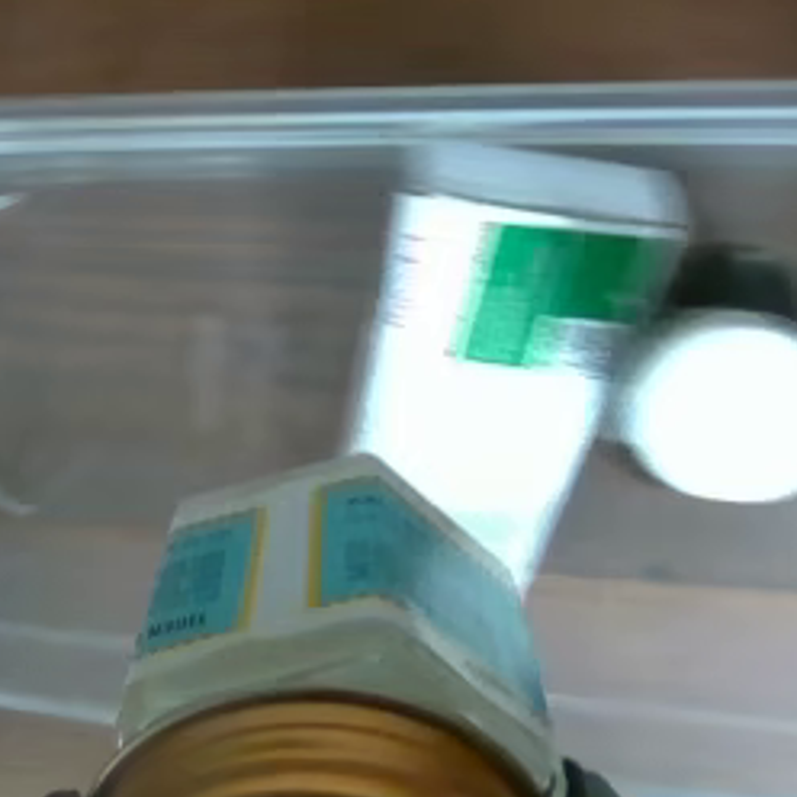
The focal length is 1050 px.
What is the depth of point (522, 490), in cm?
24.8
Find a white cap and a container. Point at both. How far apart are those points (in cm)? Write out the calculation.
White cap: at (737, 390), depth ≈ 17.0 cm
Container: at (24, 294), depth ≈ 32.9 cm
Difference in the image plane ≈ 15.9 cm
Depth difference = 32.9 − 17.0 = 15.9 cm
Total distance = √(difference in the image plane² + depth difference²) = √(15.9² + 15.9²) = 22.5 cm
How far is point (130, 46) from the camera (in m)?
0.303
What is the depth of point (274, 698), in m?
0.082
